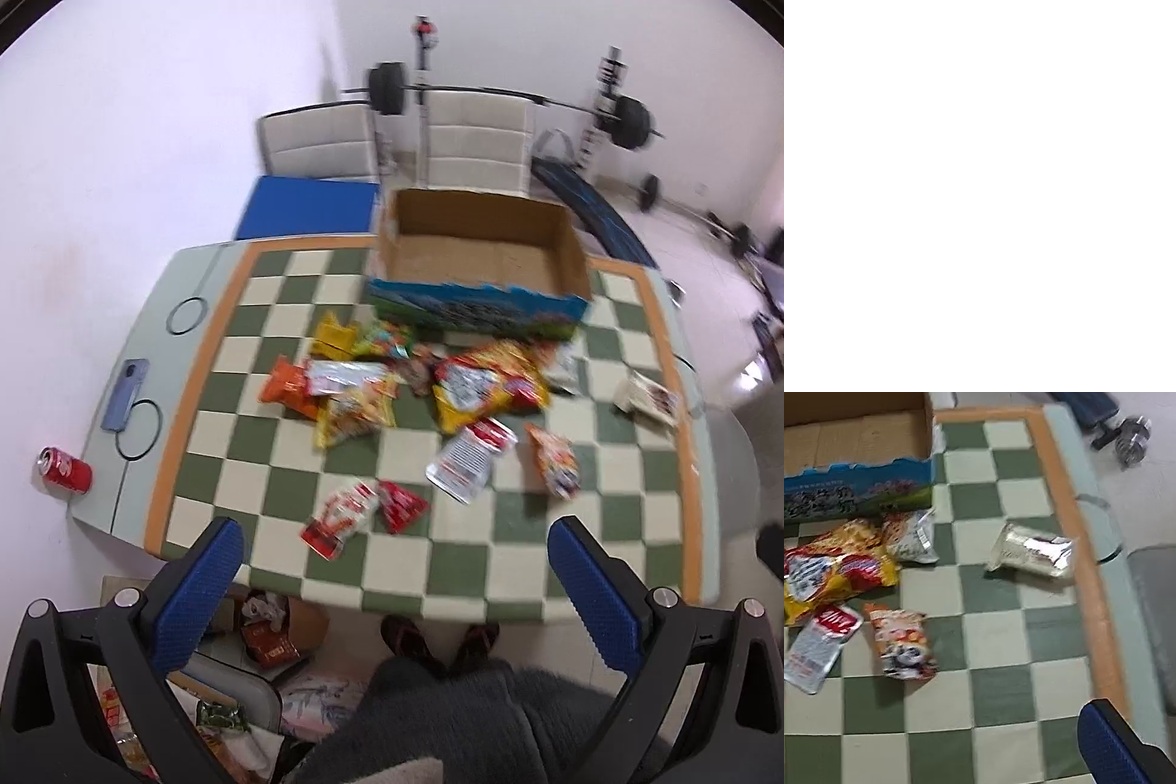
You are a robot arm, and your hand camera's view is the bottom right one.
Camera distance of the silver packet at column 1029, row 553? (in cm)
Somewhere near 57.3 cm.

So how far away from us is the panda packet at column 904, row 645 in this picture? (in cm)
The panda packet at column 904, row 645 sits about 51.6 cm away.

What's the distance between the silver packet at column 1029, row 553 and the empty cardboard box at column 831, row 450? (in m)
Approximately 0.386 m.

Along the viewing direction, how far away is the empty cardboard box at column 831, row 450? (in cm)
Maybe 67.8 cm.

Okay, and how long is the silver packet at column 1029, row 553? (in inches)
It comes to about 4.7 in.

